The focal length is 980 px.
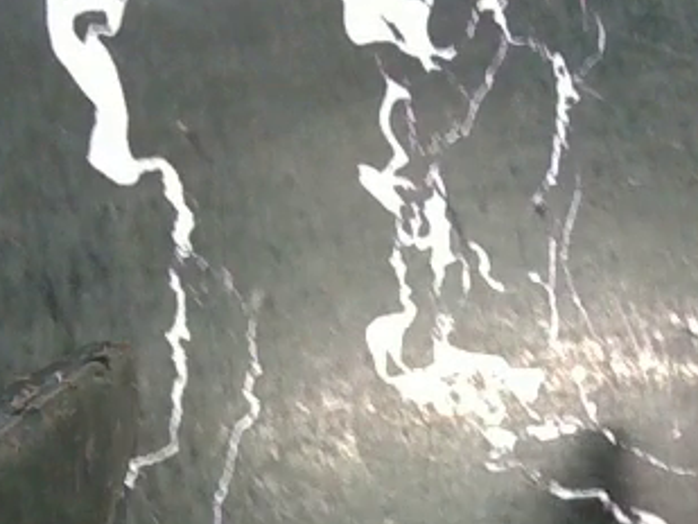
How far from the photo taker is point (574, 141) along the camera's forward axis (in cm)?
18.4

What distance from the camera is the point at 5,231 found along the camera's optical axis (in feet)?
0.556

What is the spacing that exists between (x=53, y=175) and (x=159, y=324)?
0.106 feet

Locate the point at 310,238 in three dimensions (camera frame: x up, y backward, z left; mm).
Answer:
(4, -174, 6)

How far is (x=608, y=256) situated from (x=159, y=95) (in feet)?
0.285

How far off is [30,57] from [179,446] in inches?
2.93

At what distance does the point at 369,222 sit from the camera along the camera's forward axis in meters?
0.175

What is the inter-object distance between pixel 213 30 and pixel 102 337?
60mm

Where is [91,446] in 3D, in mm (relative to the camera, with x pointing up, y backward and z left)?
(-25, -135, 34)

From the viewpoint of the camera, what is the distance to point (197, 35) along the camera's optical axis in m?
0.183

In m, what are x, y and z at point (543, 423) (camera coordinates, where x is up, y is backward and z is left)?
(-0.028, -0.168, -0.034)

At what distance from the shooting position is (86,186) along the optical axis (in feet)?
0.568

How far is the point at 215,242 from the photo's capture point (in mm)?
172

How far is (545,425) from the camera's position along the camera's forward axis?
0.549ft

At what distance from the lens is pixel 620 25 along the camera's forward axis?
19.2 cm

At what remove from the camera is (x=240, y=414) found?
0.538 ft

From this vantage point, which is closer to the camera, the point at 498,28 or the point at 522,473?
the point at 522,473

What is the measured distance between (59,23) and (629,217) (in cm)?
11.0
